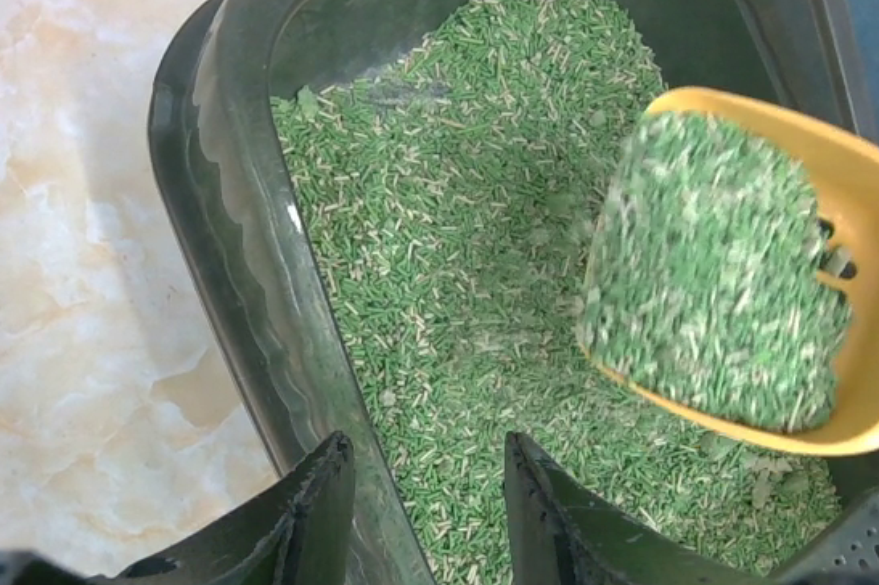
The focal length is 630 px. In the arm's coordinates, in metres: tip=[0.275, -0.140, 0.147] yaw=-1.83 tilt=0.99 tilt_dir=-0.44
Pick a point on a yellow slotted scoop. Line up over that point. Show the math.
Yellow slotted scoop: at (876, 203)
Going straight down, the gripper lands at: (391, 444)
Offset right in the picture ≈ 0.151 m
Offset up in the picture ≈ 0.076 m
Picture right, in the arm's axes = (cos(yaw), sin(yaw)) = (cos(-1.83), sin(-1.83)) = (-0.256, -0.967)
Picture up, in the arm's axes = (-sin(yaw), cos(yaw)) = (0.967, -0.256)
Move = offset right · picture right + offset up · picture up = 0.151 · (-0.256, -0.967) + 0.076 · (0.967, -0.256) = (0.035, -0.165) m
Goal = tip + move = (0.275, -0.140) + (0.035, -0.165) = (0.310, -0.305) m
Distance to move = √(0.035² + (-0.165)²) = 0.169 m
Lined up already (within 0.02 m)? 0.169 ≥ 0.02, so no
